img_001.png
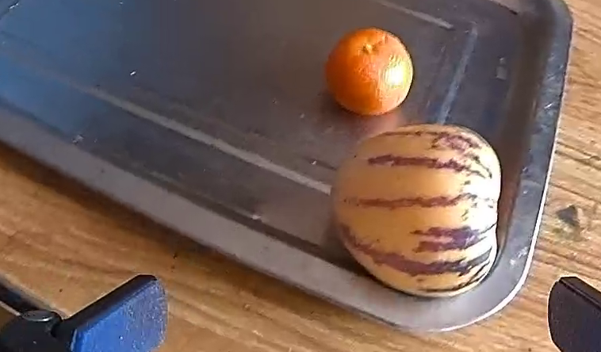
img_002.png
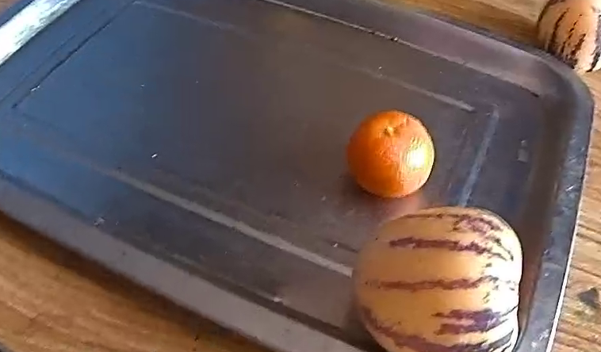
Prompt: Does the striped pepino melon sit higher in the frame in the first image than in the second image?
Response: yes

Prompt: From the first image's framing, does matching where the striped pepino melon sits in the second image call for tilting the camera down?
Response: no

